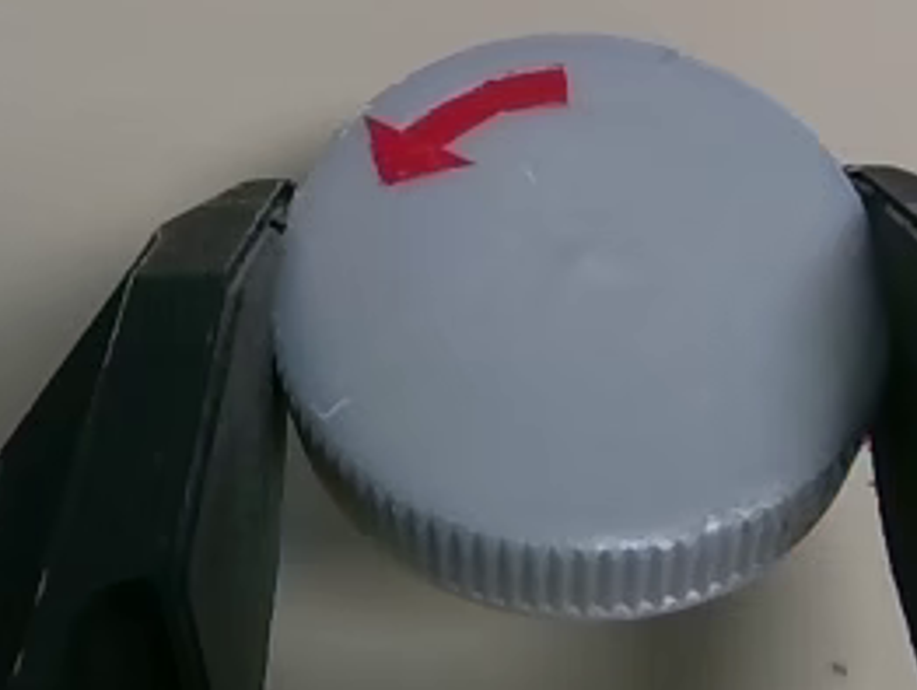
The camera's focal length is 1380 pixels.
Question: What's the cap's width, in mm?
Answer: 48mm

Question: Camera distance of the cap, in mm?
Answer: 106mm

